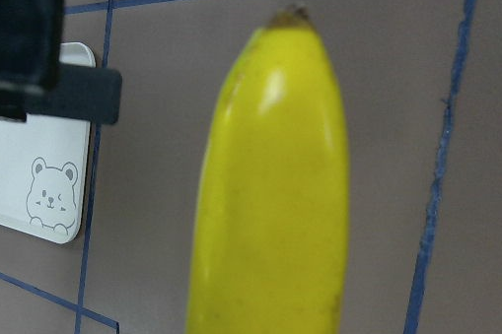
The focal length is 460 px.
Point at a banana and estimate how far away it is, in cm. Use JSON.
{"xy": [269, 259], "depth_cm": 10.4}
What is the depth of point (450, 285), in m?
0.359
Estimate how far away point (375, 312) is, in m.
0.392
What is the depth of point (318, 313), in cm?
10.6
